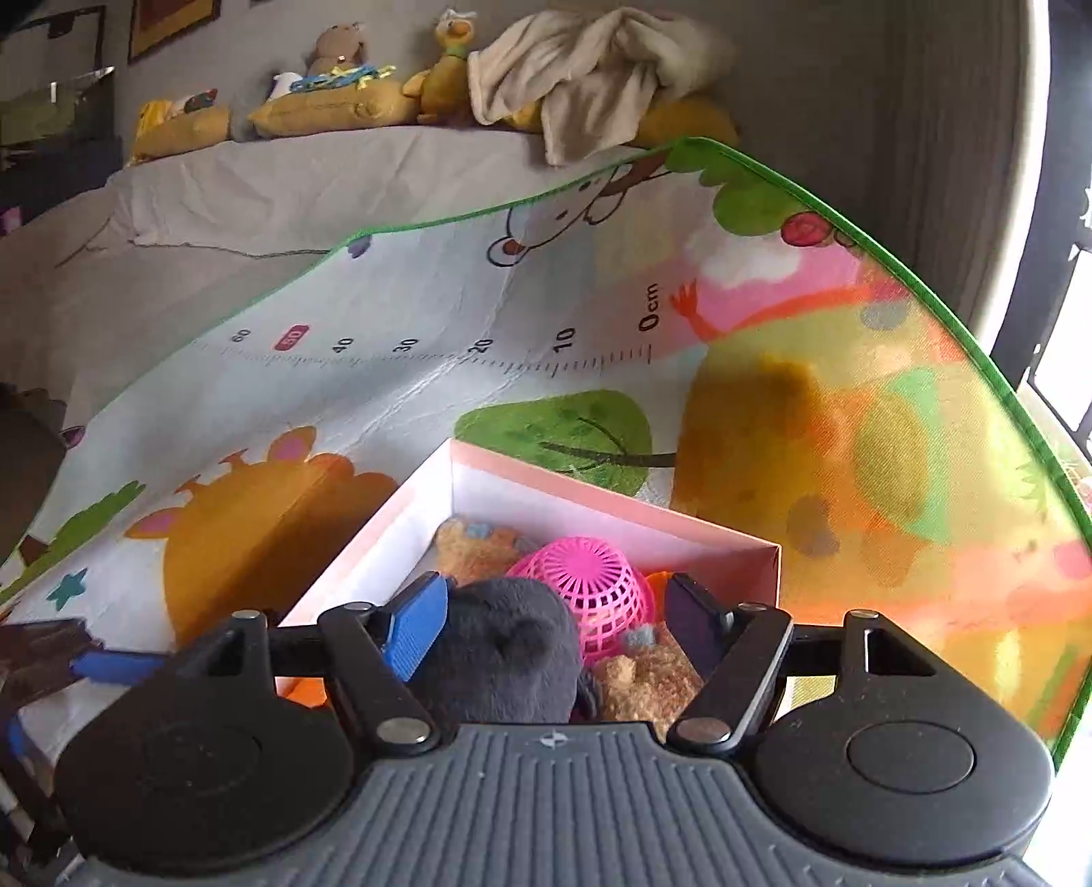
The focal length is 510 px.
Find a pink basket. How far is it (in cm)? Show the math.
Location: (608, 598)
Edge pixels: (548, 544), (625, 632)
Apparent size = √((625 - 548)² + (632 - 544)²) = 117 px
Physical size ≈ 5.8 cm
Distance from the camera = focal length · physical size / apparent size = 510 · 5.8 / 117 = 25.3 cm
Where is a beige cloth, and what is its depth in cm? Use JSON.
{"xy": [597, 75], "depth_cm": 67.0}
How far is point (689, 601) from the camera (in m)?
0.119
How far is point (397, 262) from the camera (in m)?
0.661
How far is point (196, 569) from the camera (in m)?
0.264
